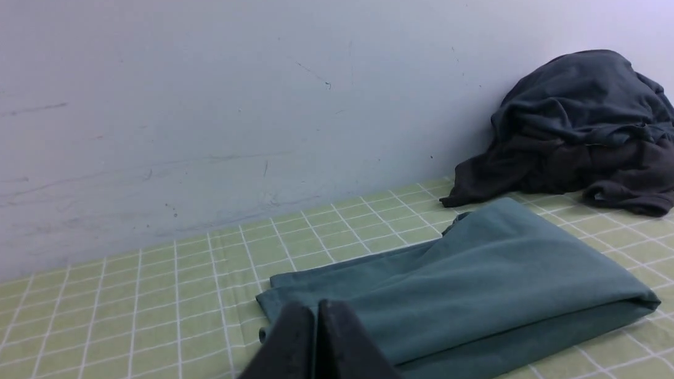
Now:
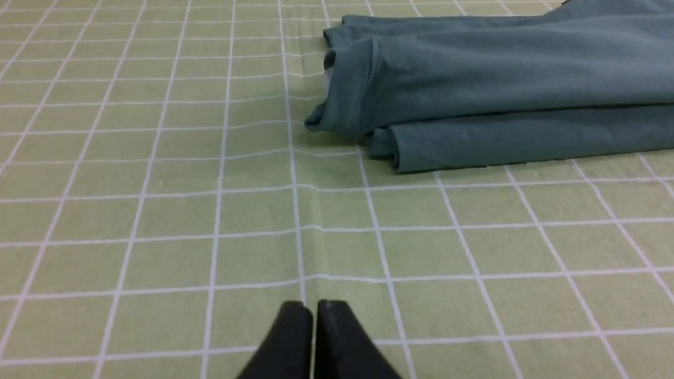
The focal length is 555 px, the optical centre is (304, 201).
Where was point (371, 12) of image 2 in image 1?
[294, 266]
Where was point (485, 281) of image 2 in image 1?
out of view
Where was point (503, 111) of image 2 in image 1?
[410, 359]
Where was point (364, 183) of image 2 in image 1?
out of view
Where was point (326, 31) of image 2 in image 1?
[258, 297]
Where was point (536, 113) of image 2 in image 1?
[437, 354]
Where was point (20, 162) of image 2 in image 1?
out of view
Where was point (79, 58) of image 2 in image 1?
[43, 374]
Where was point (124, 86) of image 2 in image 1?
out of view
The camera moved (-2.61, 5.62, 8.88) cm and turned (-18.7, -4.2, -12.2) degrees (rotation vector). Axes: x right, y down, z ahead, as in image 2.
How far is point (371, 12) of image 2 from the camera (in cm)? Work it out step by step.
Match in image 1: (294, 266)
Lens distortion: small
With the camera's turn undone = (294, 266) rotated by (18.7, 4.2, 12.2) degrees = (341, 85)
Disparity in y = 85 - 12 = 73 px
Pixels from centre = 85 - 201 = -116 px
Depth = (focal length * move down - pixels from centre * move ahead) / disparity = (555 * 5.62 - (-116) * 8.88) / 73 = (3119.1 - (-1030.08)) / 73 = 4149.18 / 73 = 56.8 cm
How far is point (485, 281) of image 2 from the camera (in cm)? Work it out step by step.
Match in image 1: out of view, so can't triangulate
Depth: about 29.2 cm
